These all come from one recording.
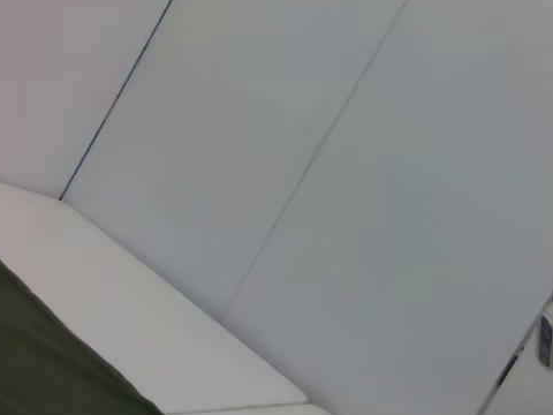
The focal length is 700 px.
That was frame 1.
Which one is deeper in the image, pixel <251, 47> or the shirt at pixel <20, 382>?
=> pixel <251, 47>
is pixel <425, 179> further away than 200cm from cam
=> no
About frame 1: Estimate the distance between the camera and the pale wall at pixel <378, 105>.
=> roughly 100.1cm
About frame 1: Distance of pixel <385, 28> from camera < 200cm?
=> yes
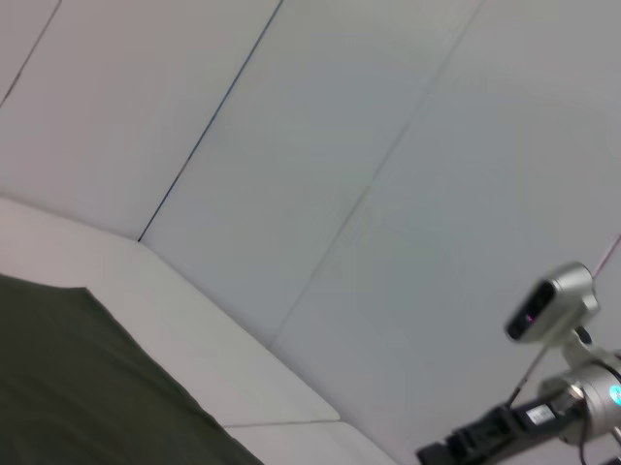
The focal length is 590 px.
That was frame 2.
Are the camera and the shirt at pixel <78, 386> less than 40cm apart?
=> no
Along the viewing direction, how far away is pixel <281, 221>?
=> roughly 111.0cm
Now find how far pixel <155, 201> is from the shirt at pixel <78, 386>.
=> roughly 71.1cm
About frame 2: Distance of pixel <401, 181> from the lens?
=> roughly 100.8cm
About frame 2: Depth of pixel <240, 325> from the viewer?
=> roughly 109.8cm
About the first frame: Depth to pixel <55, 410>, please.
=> roughly 55.5cm
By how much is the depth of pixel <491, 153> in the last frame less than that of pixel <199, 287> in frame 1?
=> 15.7cm
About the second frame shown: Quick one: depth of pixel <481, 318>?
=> roughly 90.2cm
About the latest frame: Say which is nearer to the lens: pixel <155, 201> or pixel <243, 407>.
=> pixel <243, 407>
